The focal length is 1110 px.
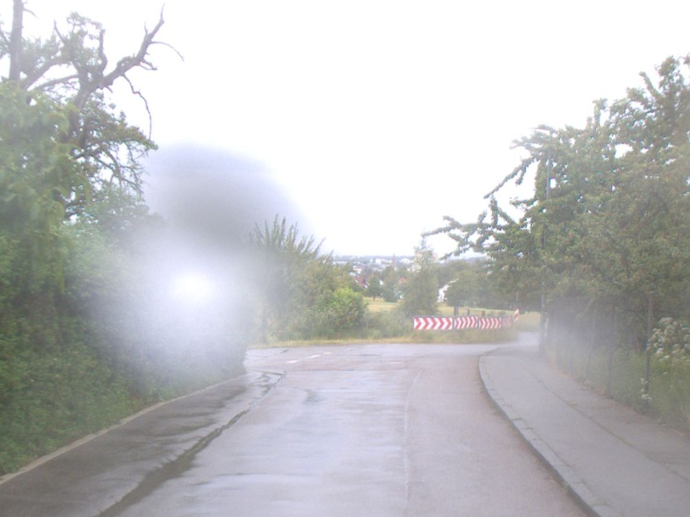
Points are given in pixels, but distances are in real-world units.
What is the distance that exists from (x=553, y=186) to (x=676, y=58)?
19.6 meters

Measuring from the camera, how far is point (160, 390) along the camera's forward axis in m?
16.1

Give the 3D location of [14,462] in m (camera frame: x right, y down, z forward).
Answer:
(-2.76, 1.63, 9.23)

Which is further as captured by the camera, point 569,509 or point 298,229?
point 298,229

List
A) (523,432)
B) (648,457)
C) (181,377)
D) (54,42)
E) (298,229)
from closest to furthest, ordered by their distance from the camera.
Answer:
(648,457)
(523,432)
(181,377)
(54,42)
(298,229)

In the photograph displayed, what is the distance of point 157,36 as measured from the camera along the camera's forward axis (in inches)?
776

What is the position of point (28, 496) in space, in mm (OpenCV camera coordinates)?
(-2310, 1659, 8046)

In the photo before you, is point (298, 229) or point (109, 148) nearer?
point (109, 148)

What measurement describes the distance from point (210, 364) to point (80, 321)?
9.15 m

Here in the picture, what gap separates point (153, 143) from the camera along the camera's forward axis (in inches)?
802

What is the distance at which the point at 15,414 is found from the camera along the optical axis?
30.9ft

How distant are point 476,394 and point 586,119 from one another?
712 inches

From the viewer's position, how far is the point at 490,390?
59.8 feet

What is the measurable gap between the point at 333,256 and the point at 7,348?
62.0 metres

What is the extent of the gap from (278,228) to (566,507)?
61626 millimetres

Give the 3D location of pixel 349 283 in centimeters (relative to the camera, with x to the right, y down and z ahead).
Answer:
(27, 133, 6175)

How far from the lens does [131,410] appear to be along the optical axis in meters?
13.9

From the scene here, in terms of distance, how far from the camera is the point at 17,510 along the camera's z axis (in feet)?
24.9

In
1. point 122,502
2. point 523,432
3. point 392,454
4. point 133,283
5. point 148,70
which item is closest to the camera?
point 122,502

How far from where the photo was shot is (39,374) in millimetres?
9987

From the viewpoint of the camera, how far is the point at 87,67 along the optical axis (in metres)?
19.4

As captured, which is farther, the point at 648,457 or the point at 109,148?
the point at 109,148

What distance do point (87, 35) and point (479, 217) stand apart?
16947 millimetres
